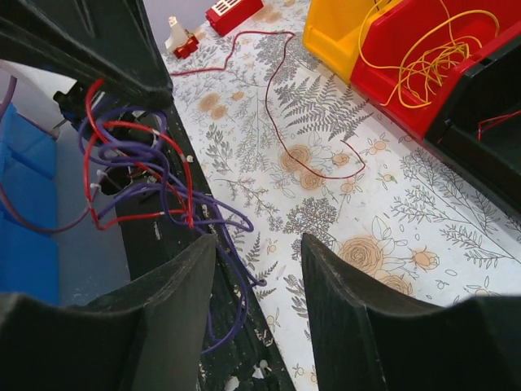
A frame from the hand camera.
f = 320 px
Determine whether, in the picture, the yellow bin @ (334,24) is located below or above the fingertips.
The yellow bin @ (334,24) appears above the fingertips in the picture.
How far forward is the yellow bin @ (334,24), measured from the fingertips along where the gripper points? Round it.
39 cm in the pointing direction.
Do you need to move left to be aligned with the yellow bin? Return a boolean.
false
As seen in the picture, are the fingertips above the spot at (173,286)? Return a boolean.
True.
